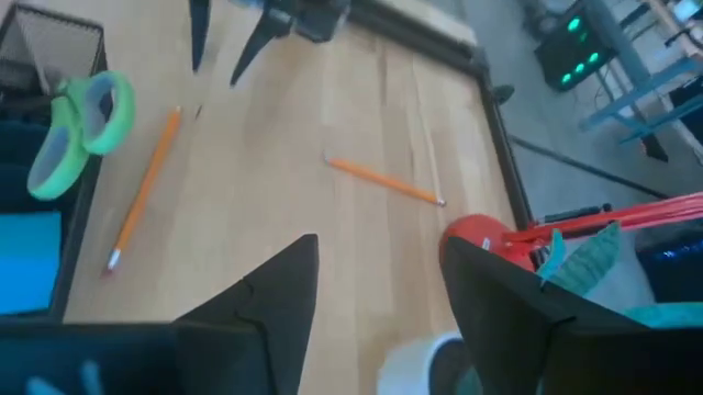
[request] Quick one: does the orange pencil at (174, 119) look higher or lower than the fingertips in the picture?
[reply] Higher.
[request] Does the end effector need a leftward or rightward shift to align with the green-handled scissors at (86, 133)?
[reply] Left.
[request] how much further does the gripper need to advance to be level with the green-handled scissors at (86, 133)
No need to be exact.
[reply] 9 cm.
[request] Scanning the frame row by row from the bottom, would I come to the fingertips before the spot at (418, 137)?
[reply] Yes.
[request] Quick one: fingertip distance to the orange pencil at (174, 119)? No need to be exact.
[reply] 34 cm.
